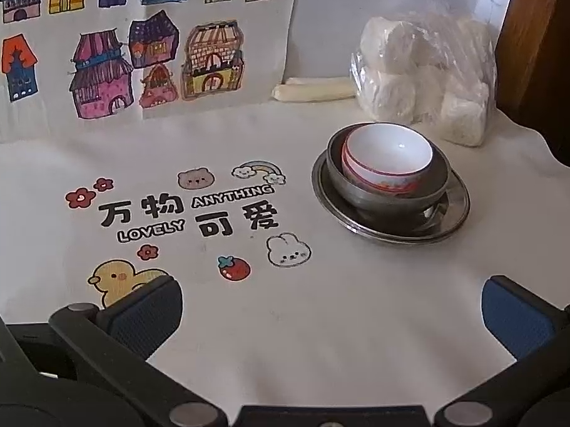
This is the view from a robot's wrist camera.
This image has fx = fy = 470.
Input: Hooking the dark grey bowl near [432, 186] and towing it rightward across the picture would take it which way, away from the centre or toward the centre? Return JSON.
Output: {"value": "away from the centre"}
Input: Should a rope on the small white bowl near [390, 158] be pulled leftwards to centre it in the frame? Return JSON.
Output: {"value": "yes"}
